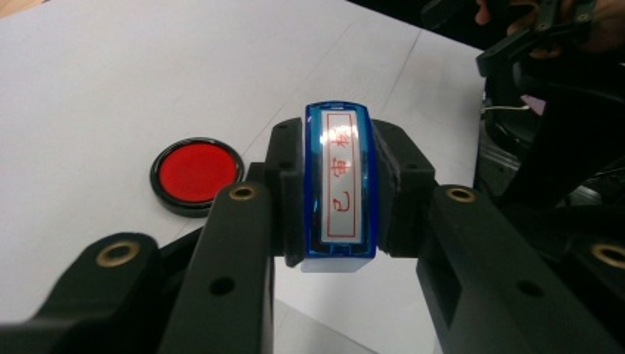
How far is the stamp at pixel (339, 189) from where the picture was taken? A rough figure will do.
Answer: ~9 centimeters
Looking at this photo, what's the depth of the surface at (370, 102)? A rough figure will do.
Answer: ~35 centimeters
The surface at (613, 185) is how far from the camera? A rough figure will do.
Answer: ~73 centimeters
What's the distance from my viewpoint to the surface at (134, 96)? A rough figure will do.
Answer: ~30 centimeters
